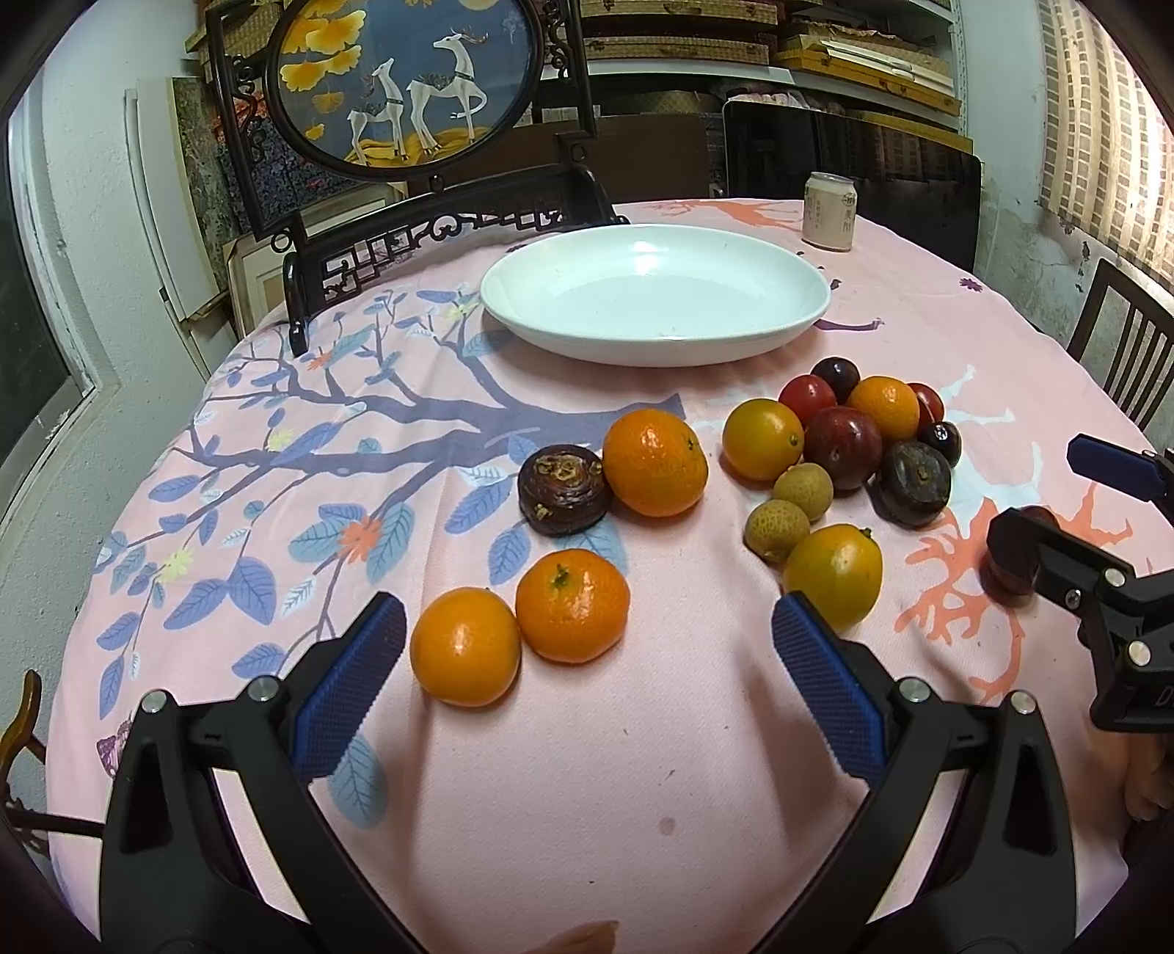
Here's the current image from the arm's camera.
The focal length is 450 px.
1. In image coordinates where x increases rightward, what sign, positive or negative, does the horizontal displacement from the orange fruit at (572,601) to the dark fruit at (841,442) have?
positive
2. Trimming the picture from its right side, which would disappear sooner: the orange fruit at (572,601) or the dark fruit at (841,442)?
the dark fruit
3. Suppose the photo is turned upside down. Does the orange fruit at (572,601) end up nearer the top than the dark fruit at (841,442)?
yes
